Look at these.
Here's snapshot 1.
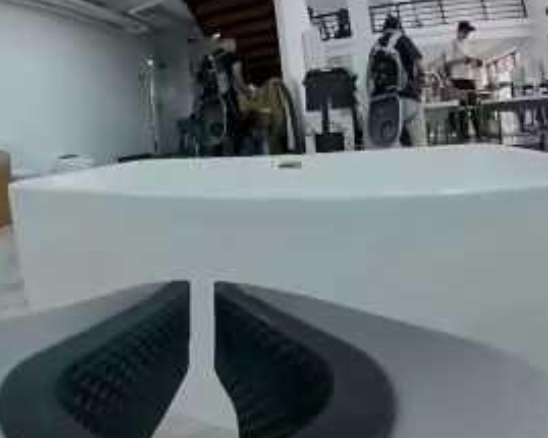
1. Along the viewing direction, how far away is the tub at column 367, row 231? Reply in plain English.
Close to 0.47 metres.
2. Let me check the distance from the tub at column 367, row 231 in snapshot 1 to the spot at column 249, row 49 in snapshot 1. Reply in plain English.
I get 4.56 metres.
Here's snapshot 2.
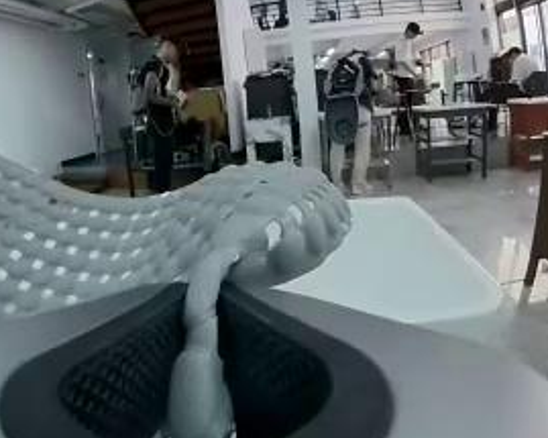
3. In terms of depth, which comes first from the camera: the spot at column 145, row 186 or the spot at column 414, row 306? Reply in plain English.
Looks like the spot at column 414, row 306.
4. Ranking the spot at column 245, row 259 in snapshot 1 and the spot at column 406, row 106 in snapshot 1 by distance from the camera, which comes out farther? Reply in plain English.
The spot at column 406, row 106 in snapshot 1 sits farther back.
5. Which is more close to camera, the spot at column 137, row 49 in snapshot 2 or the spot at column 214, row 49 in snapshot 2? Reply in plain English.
The nearer one is the spot at column 137, row 49 in snapshot 2.
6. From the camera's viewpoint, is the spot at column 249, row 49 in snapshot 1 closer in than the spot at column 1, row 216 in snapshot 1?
No
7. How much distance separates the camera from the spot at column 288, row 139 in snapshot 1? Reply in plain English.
The camera is 3.52 metres from the spot at column 288, row 139 in snapshot 1.
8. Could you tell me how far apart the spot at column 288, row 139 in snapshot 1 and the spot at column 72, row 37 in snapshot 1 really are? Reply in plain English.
Approximately 3.17 metres.
